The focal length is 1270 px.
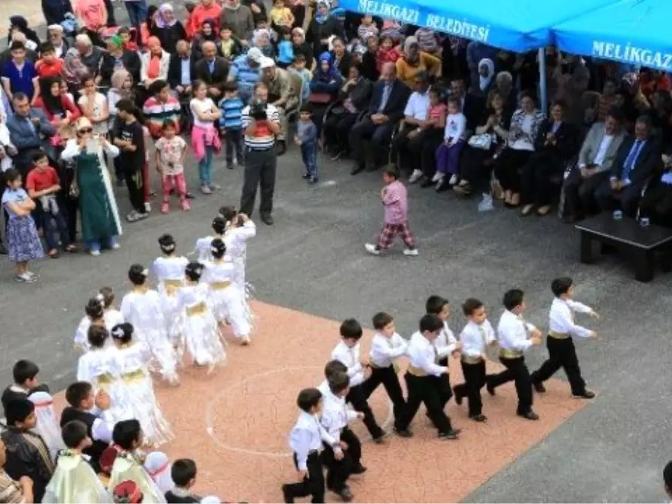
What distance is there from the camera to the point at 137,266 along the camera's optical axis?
39.4 ft

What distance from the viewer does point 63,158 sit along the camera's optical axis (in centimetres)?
1533

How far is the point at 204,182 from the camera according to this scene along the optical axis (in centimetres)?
1752

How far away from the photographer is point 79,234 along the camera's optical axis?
1622cm

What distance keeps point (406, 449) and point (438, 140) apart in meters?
7.30

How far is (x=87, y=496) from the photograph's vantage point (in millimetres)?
8648

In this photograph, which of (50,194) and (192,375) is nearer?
(192,375)

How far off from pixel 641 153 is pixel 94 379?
25.4 feet

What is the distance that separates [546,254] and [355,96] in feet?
15.7

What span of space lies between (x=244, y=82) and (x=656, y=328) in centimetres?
821

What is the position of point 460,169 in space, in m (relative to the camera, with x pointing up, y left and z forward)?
(1.12, -1.68, 17.17)

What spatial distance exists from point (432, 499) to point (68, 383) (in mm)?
4123

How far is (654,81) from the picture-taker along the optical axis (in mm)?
17578

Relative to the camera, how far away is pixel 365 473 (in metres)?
10.6

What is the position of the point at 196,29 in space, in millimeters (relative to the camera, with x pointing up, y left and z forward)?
(3654, 2287, 20891)

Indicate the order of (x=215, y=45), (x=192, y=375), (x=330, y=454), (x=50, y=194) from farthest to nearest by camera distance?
(x=215, y=45) > (x=50, y=194) > (x=192, y=375) > (x=330, y=454)

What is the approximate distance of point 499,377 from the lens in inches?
451

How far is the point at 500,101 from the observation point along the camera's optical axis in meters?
16.9

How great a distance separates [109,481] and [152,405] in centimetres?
211

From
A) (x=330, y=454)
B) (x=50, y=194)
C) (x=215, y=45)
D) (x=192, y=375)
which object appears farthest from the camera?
(x=215, y=45)

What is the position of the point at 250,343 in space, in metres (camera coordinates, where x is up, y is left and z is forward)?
(-0.94, 0.88, 13.12)

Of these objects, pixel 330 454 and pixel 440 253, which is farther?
pixel 440 253

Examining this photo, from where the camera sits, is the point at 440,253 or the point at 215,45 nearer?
the point at 440,253
